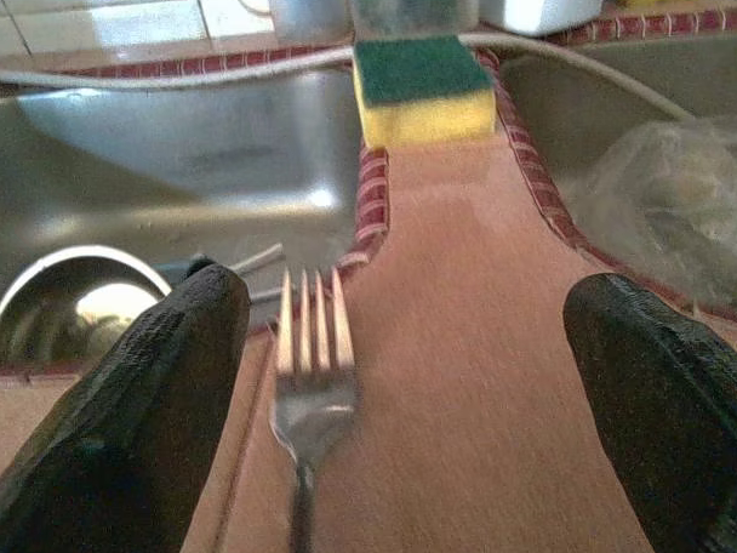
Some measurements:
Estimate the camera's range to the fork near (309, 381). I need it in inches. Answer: Maybe 5.5 in.
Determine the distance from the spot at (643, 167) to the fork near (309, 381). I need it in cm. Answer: Close to 33.5 cm.
